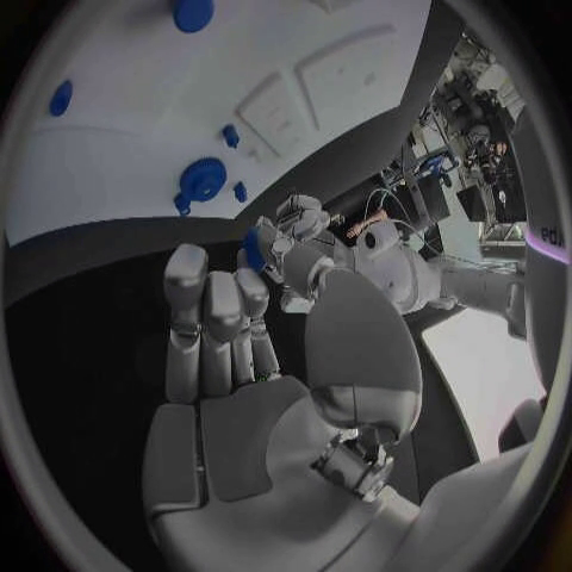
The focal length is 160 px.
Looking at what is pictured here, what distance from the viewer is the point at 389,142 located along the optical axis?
0.952 ft

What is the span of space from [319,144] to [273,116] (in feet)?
0.421

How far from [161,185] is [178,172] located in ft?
0.081

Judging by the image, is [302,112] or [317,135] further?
[317,135]

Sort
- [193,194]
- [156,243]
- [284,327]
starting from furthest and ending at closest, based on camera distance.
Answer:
[284,327]
[156,243]
[193,194]

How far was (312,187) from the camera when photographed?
1.367 feet

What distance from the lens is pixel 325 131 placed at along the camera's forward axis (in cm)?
19.9

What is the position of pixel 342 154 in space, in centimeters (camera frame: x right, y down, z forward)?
(13.3, -23.0, 29.3)

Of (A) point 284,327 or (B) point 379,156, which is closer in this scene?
(B) point 379,156

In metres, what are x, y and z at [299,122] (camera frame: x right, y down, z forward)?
(0.022, -0.162, 0.160)

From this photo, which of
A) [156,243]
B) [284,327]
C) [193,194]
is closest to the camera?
[193,194]

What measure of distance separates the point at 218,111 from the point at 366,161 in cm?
42.5

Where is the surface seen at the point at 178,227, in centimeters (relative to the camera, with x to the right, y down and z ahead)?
(-19.3, -8.8, 25.8)

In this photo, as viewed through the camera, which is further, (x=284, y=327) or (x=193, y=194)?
(x=284, y=327)

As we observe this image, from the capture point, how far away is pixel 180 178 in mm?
154

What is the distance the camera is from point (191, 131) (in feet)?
0.365

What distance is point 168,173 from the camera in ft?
0.448

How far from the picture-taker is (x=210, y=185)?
17.2cm

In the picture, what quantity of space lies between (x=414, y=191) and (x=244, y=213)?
126.0cm

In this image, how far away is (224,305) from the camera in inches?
2.68

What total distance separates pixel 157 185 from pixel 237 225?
289mm

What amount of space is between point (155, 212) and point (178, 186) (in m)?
0.050

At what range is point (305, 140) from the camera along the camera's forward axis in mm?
201
